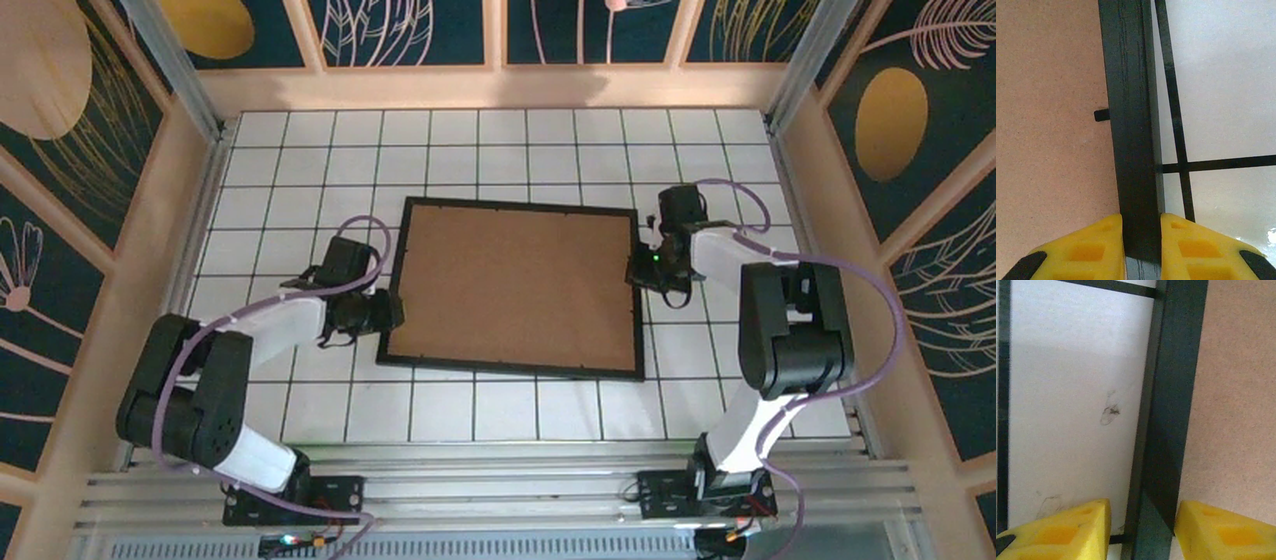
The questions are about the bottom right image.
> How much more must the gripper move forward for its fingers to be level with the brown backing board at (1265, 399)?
Around 3.2 cm to go.
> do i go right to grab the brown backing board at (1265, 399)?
yes
